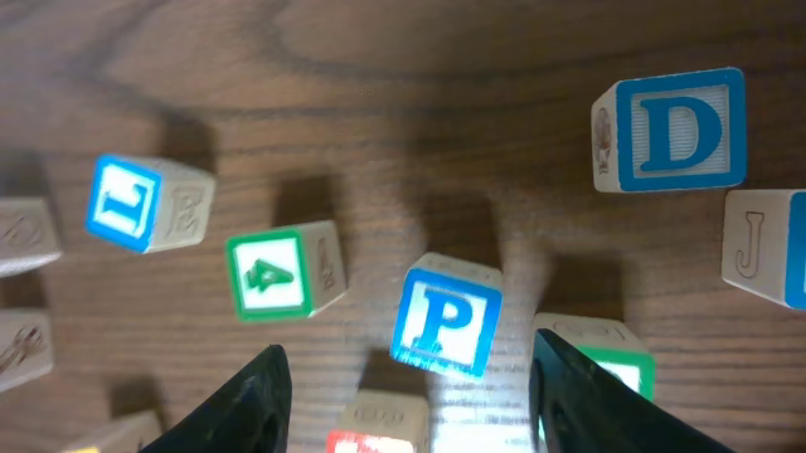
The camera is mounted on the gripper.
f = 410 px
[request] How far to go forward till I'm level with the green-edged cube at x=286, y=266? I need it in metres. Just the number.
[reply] 0.046
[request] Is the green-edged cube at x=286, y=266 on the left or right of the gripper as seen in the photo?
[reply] left
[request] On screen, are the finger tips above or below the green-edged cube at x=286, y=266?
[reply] below
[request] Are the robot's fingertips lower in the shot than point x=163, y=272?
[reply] yes
